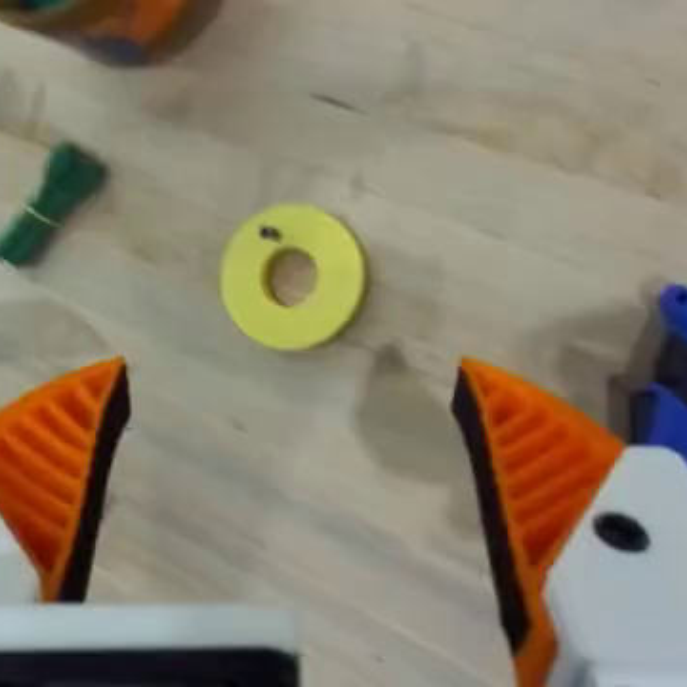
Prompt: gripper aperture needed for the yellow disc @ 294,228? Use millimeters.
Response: Maybe 91 mm.

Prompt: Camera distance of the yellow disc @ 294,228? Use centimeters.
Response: That's 42.4 cm.

